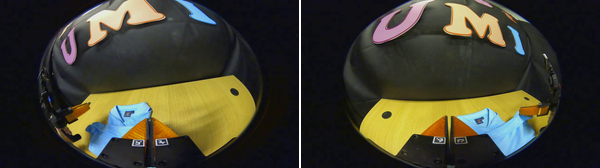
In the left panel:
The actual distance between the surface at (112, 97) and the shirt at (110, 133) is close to 258 millimeters.
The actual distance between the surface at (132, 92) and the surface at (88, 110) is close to 306 millimeters.
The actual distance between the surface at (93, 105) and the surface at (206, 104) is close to 565 millimeters.
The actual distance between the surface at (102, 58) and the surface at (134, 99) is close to 267 millimeters.
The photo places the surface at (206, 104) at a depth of 201 millimeters.
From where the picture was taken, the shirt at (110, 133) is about 168 millimeters away.
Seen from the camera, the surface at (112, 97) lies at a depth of 390 millimeters.
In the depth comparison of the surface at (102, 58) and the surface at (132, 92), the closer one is the surface at (102, 58).
